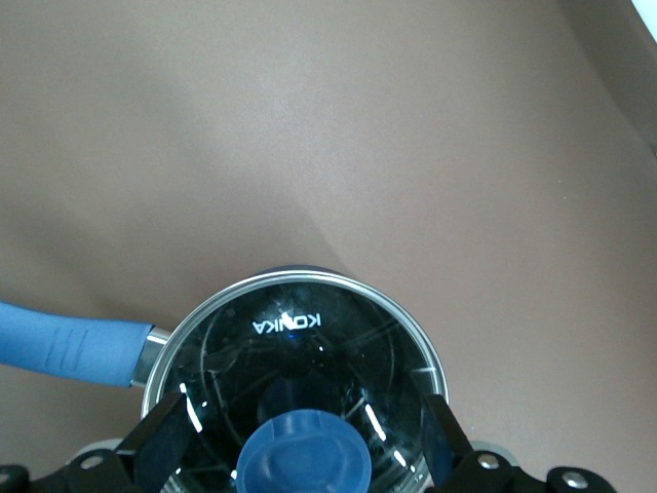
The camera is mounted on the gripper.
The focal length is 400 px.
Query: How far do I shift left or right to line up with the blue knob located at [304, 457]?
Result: left by 0.1 inches
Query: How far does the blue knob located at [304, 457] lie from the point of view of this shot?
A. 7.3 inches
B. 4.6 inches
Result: A. 7.3 inches
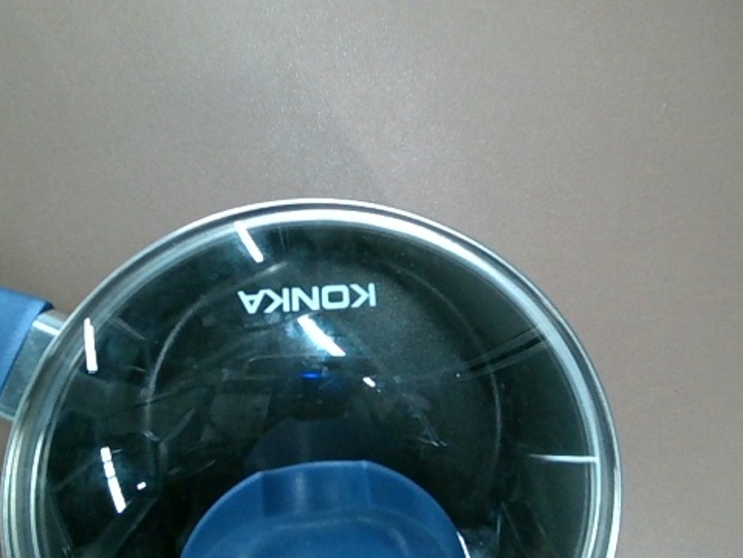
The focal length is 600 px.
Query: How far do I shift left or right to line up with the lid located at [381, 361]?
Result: right by 0.5 inches
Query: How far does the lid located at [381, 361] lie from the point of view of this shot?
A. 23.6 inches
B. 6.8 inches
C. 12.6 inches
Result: B. 6.8 inches
